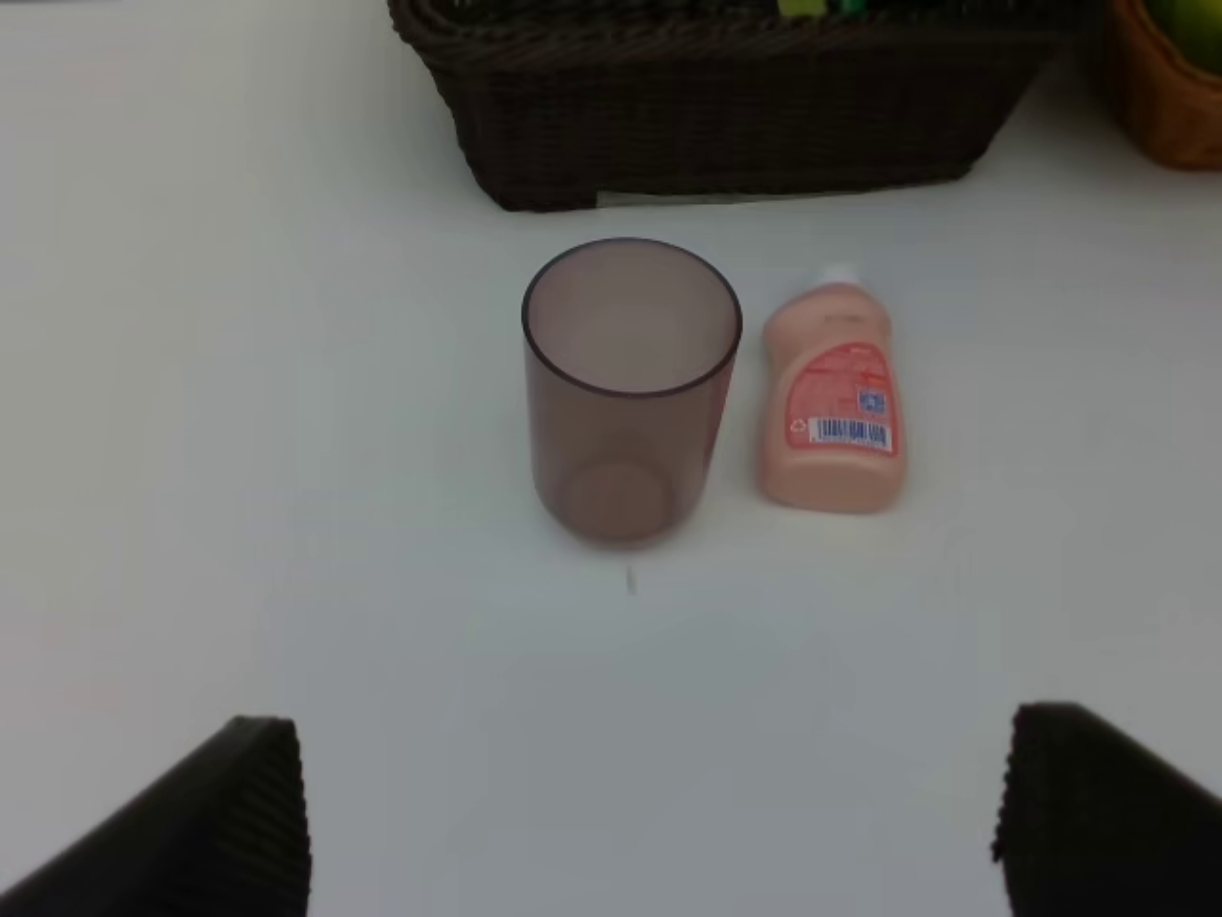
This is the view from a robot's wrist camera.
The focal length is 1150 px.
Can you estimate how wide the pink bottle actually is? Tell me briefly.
A gripper closing on the pink bottle needs an opening of about 0.048 metres.

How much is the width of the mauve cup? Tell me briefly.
A grasp on the mauve cup requires a jaw opening of about 0.061 metres.

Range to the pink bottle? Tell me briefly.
The camera sees the pink bottle at a depth of 0.415 metres.

